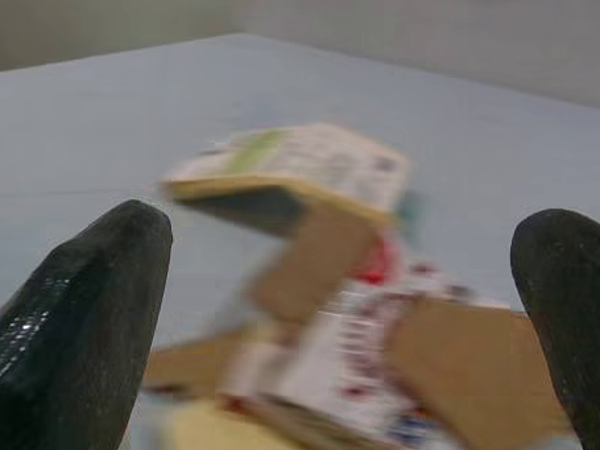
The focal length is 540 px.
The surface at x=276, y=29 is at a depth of 90.6 centimetres.
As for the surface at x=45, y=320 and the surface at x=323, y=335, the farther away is the surface at x=323, y=335.
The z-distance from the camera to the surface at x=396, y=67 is 86.6 centimetres.
